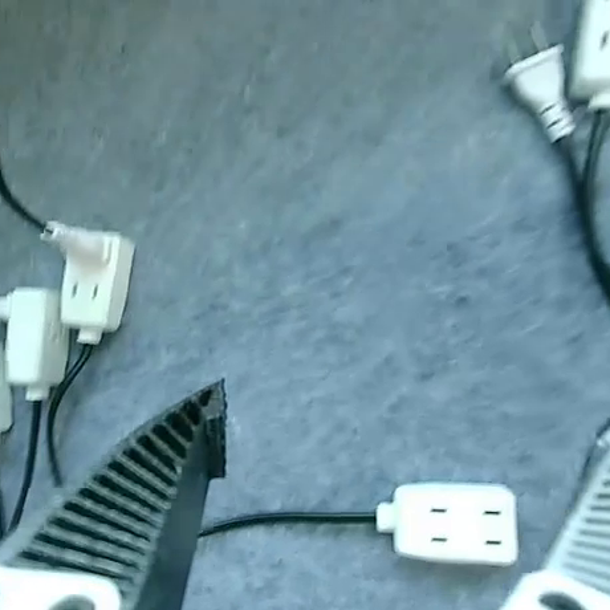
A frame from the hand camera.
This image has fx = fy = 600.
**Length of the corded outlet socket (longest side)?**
5.7 cm.

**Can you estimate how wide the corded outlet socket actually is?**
Something like 3.2 cm.

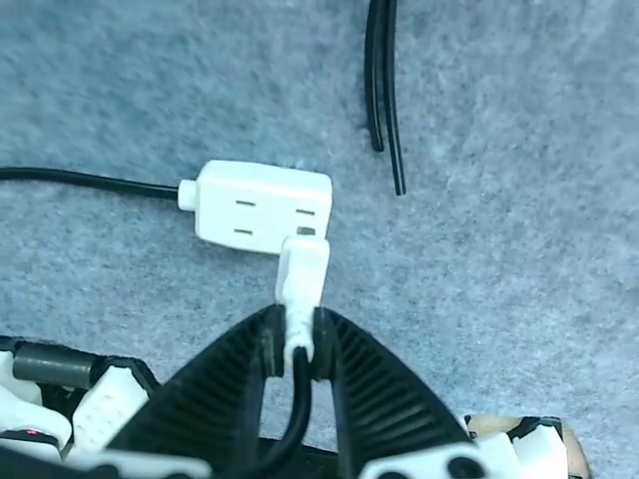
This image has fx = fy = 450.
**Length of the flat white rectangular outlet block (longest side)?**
5.8 cm.

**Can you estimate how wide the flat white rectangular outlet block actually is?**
Something like 3.4 cm.

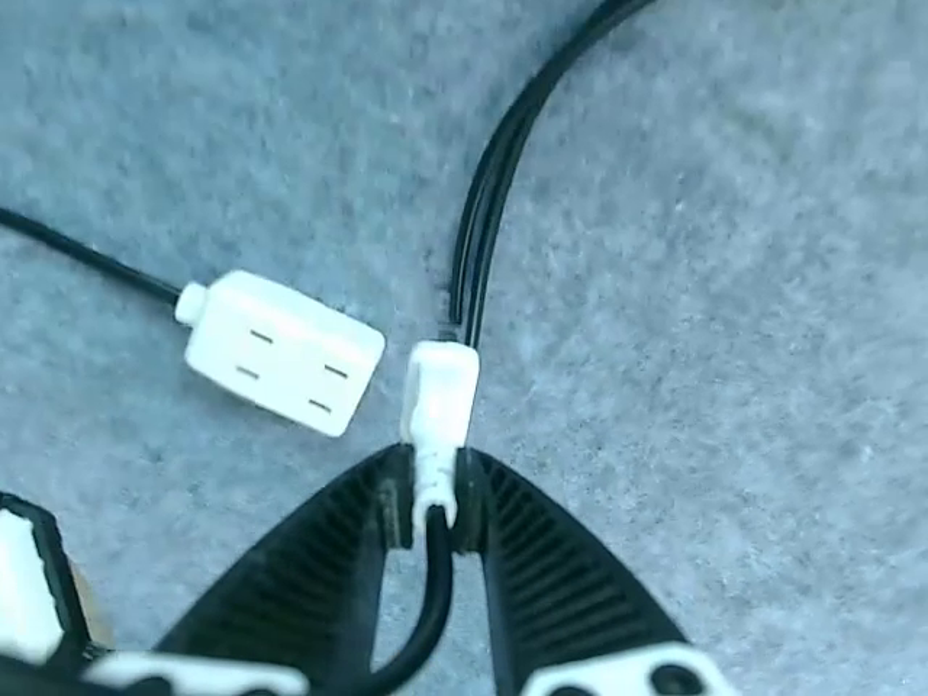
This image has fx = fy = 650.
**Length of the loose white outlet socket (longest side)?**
5.8 cm.

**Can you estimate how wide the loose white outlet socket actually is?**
Something like 3.4 cm.

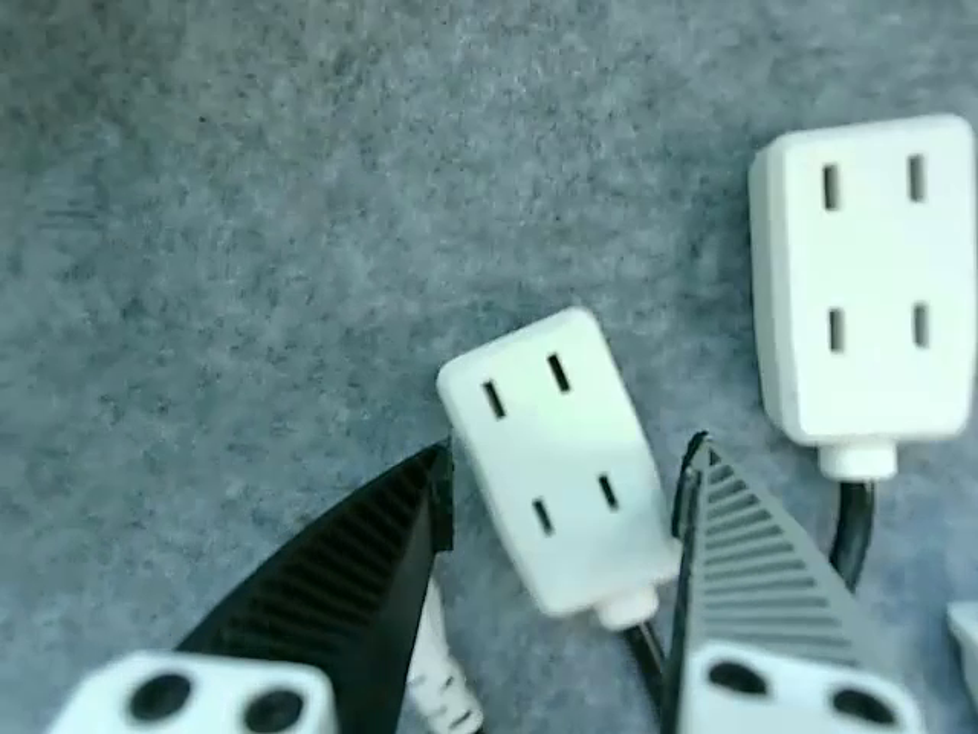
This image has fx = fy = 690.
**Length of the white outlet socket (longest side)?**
5.9 cm.

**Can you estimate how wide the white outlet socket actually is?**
Something like 3.1 cm.

